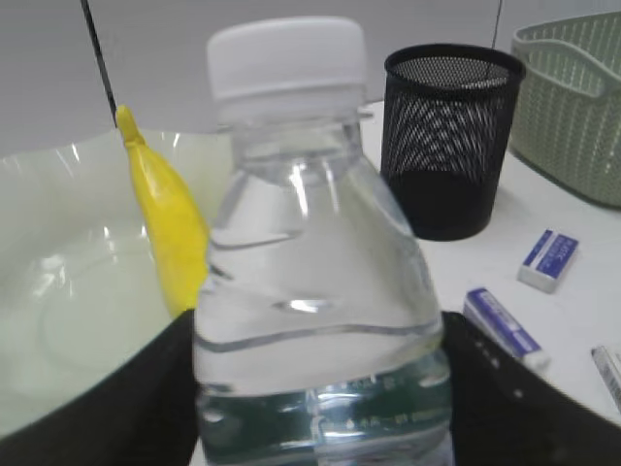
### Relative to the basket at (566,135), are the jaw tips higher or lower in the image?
lower

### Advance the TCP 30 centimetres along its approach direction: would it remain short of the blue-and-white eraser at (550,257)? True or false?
false

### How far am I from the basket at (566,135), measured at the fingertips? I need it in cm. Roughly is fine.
29 centimetres

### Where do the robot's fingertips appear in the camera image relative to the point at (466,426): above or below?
above

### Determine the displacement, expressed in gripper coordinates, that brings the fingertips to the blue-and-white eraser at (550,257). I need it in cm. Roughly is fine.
right: 13 centimetres, down: 5 centimetres, forward: 15 centimetres

